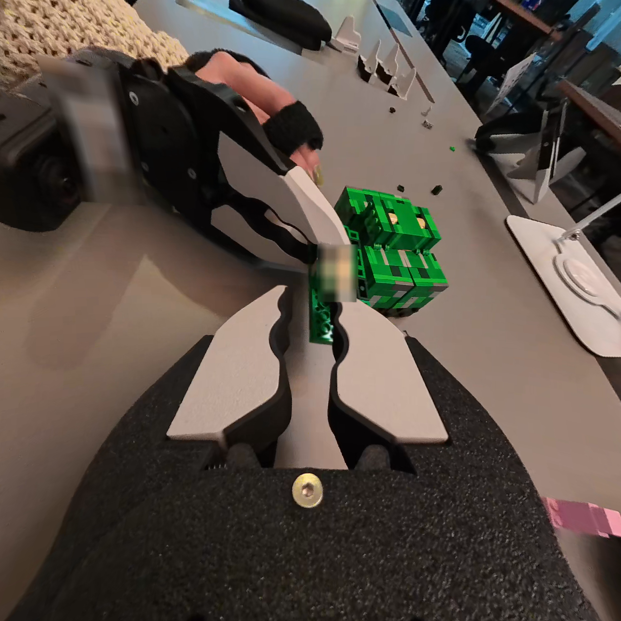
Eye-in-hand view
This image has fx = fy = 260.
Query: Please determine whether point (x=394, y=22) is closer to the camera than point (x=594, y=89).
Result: yes
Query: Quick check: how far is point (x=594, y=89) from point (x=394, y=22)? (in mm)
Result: 4396
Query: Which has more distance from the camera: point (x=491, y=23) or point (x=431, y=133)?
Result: point (x=491, y=23)
